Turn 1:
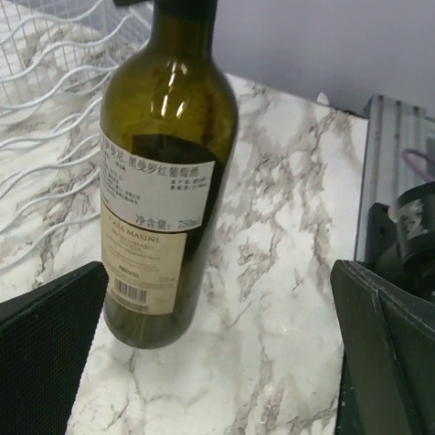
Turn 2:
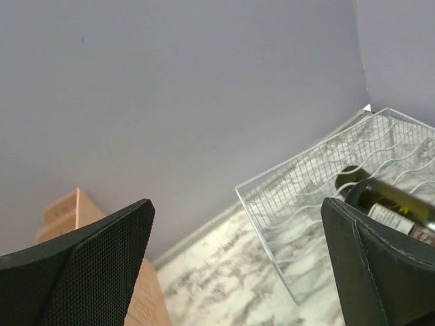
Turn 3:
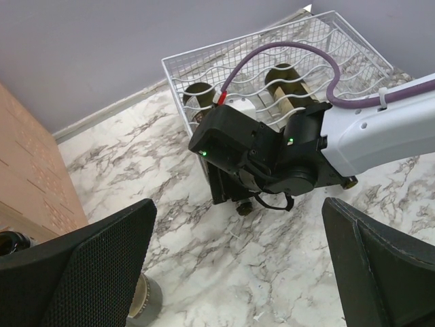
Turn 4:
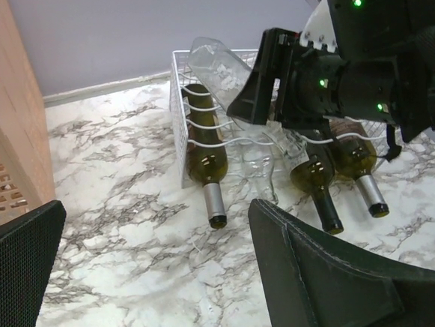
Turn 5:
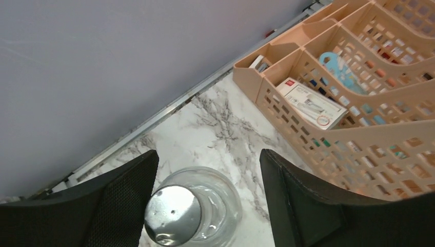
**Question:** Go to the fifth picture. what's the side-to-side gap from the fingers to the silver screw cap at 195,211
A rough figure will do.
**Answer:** Something like 7 millimetres to the left.

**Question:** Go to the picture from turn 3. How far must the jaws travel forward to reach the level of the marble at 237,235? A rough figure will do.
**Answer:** Around 157 millimetres to go.

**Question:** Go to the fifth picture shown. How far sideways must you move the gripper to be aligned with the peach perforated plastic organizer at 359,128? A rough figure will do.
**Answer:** It comes to 146 millimetres to the right.

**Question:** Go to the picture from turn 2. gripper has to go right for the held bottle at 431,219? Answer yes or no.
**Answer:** yes

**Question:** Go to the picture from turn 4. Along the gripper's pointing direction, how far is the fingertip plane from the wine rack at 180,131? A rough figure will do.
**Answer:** The wine rack at 180,131: 327 millimetres.

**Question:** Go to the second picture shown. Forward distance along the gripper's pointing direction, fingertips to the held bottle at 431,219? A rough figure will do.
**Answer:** Roughly 65 millimetres.

